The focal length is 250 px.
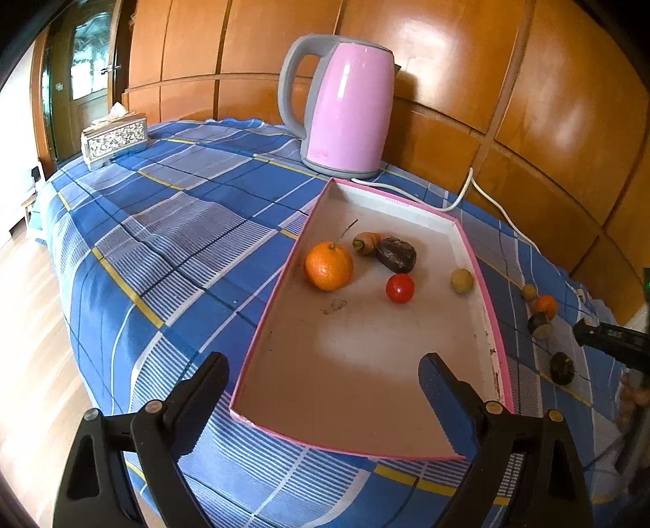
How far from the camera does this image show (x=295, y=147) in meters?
0.449

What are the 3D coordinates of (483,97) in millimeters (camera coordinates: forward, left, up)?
(307, -312, 360)

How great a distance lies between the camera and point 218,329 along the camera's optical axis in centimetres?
16.1

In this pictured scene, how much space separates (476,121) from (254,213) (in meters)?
0.458

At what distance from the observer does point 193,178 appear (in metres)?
0.320

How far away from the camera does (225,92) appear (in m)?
0.542

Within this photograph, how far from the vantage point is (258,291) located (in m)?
0.192

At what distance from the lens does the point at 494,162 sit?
380mm

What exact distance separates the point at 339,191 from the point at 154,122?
999 millimetres

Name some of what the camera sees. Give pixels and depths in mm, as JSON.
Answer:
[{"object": "pink-rimmed tray", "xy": [492, 321], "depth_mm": 181}]

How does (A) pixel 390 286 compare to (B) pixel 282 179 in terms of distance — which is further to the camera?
(B) pixel 282 179

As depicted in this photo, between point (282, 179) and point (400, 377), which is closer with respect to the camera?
point (400, 377)

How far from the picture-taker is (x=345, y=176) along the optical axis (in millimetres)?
371

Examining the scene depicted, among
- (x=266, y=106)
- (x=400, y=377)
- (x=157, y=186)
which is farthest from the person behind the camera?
(x=266, y=106)

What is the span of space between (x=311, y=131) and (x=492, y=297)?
13.74 inches

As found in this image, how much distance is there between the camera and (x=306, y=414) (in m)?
0.134

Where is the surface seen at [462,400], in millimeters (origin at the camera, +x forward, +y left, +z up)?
(70, -49, -41)

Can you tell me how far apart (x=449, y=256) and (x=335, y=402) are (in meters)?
0.224
